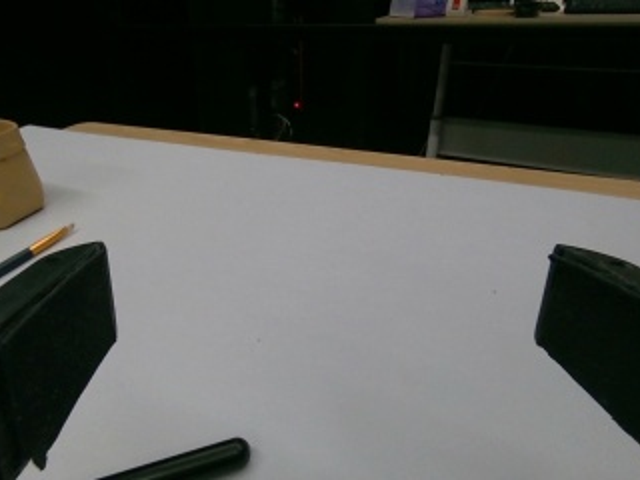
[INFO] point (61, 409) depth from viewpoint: 7 cm.
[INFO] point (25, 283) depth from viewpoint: 7 cm.
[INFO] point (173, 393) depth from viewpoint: 21 cm.
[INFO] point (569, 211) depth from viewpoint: 36 cm.
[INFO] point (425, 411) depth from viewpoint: 20 cm.
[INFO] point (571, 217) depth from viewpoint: 35 cm.
